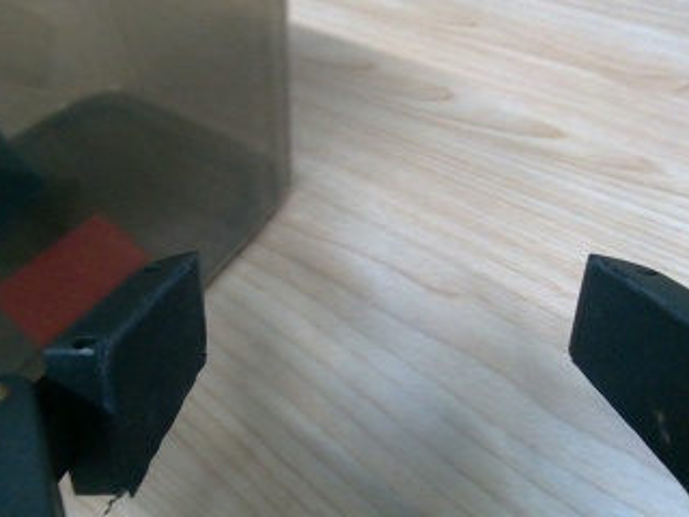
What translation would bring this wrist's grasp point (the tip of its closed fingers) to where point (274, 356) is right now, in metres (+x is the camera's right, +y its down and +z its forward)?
(-0.029, 0.022, 0.025)

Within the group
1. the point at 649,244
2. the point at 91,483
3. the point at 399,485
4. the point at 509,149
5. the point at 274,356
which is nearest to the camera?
the point at 91,483

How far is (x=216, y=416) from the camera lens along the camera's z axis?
0.127m

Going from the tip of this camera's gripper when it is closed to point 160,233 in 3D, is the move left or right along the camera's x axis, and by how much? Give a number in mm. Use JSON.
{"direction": "left", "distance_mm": 50}

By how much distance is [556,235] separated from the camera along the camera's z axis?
0.529 feet

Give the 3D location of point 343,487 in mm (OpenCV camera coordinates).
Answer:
(0, 57, 116)

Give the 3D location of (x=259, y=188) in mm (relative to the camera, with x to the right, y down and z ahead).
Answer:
(-28, -23, 155)

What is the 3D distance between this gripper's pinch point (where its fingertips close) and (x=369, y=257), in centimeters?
4.6

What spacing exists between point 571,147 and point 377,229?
3.52 inches

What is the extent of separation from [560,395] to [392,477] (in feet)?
0.169

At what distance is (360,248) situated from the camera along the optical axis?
0.160 metres

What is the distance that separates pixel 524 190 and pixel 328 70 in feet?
0.367

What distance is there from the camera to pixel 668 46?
230mm

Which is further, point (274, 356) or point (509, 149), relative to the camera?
point (509, 149)

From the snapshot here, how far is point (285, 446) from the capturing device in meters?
0.122

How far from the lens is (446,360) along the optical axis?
135 millimetres

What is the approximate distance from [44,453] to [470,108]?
19.7cm

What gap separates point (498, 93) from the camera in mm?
210

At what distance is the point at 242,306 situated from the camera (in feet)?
0.484

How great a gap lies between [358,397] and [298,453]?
0.071 ft

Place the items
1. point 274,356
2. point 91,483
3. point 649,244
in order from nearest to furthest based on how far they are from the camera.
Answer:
point 91,483, point 274,356, point 649,244

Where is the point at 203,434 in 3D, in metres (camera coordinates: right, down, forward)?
(-0.038, 0.047, 0.125)

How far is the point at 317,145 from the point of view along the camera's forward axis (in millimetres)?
193

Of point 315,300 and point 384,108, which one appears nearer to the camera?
point 315,300

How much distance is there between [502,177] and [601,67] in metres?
0.095

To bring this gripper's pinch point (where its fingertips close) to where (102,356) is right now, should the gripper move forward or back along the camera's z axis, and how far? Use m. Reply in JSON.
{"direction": "back", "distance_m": 0.051}

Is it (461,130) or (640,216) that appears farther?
(461,130)
